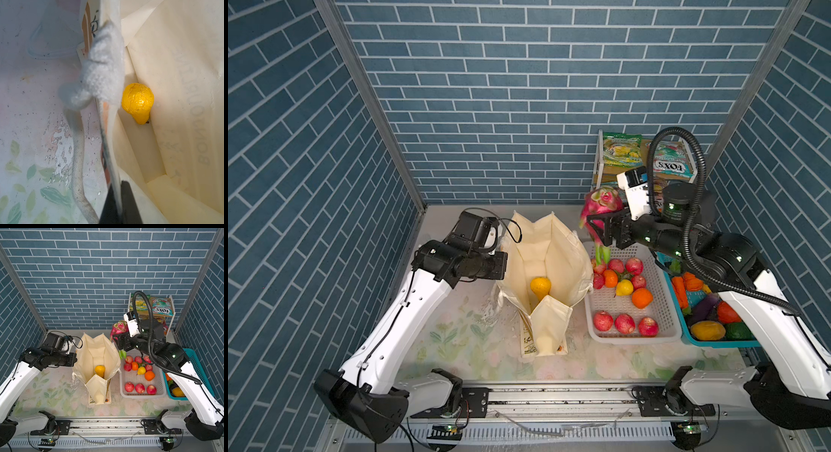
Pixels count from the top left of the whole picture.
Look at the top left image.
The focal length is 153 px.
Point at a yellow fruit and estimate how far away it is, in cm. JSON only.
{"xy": [137, 102], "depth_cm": 28.8}
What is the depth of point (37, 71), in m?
0.318
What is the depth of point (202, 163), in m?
0.257
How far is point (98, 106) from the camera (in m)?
0.082
